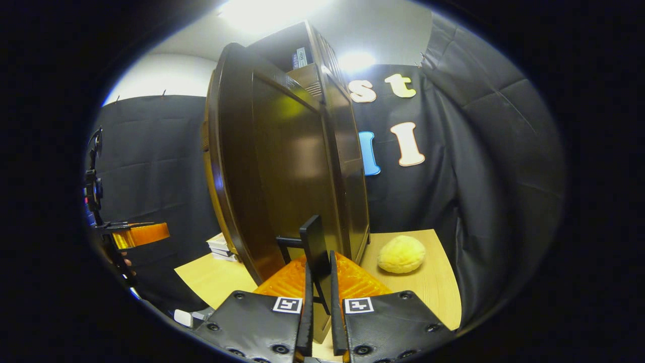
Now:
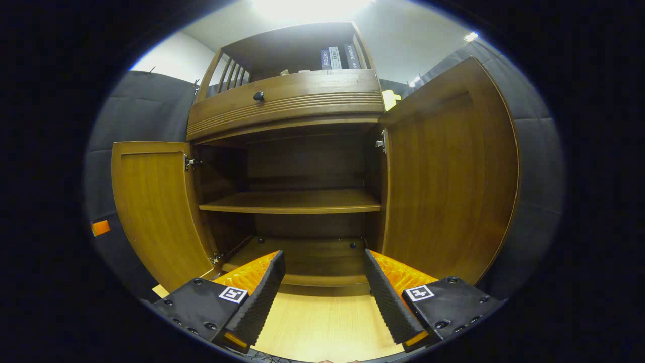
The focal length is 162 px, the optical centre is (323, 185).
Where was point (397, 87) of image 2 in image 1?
[406, 70]
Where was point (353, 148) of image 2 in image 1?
hidden
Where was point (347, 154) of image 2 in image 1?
hidden
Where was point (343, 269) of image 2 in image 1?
hidden
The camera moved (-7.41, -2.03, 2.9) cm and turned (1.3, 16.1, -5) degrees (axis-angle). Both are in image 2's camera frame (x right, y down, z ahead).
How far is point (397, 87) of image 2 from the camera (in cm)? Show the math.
Same point in image 1: (406, 70)
Lens distortion: too large to triangulate
Depth by eye: about 71.5 cm
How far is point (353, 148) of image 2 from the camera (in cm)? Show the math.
Same point in image 1: hidden, so can't triangulate
Depth by eye: about 61.0 cm
